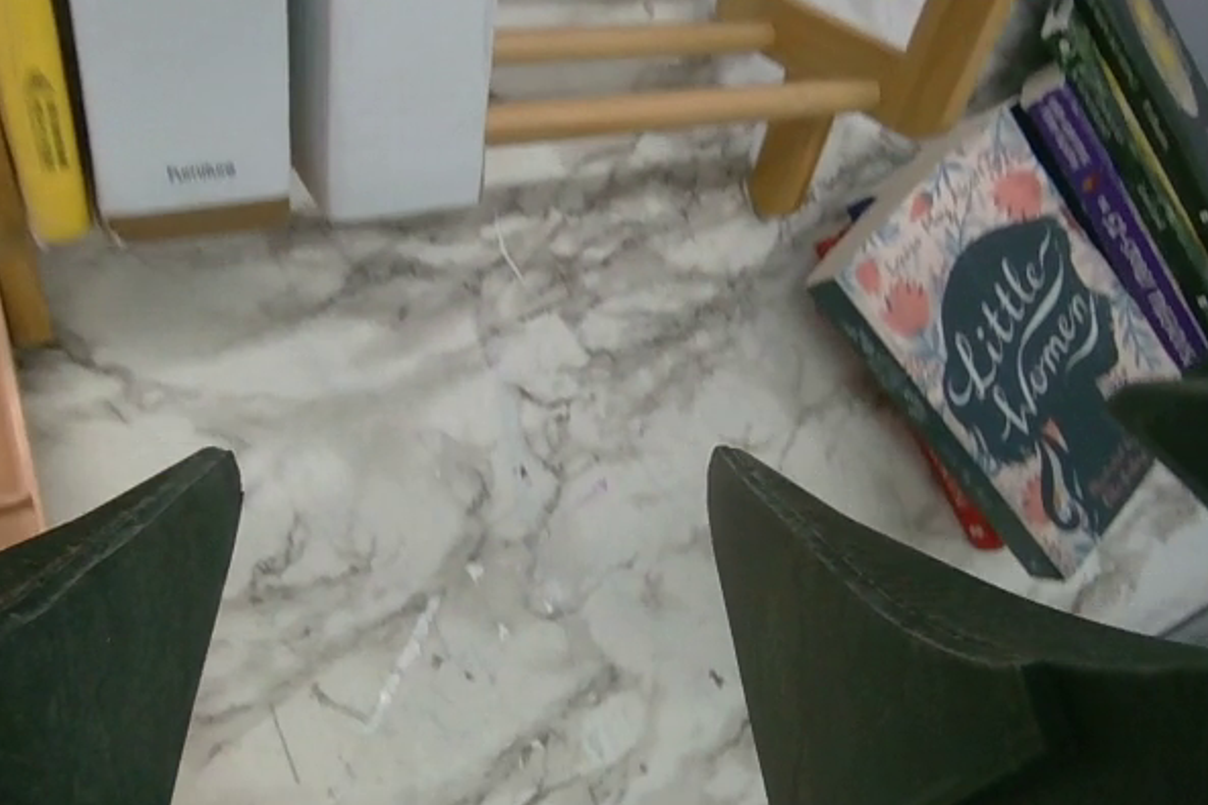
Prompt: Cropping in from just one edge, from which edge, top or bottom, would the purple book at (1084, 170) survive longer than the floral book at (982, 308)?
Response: Bottom

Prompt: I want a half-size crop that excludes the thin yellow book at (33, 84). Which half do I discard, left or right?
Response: Left

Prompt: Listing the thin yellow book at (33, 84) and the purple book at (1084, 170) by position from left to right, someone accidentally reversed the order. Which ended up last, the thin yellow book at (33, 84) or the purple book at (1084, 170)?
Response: The thin yellow book

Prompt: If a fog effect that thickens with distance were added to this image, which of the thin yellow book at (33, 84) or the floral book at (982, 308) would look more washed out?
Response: The floral book

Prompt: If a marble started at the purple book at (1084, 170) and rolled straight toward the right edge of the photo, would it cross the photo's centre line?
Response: No

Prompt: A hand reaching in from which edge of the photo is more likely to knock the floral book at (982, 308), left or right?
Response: Right

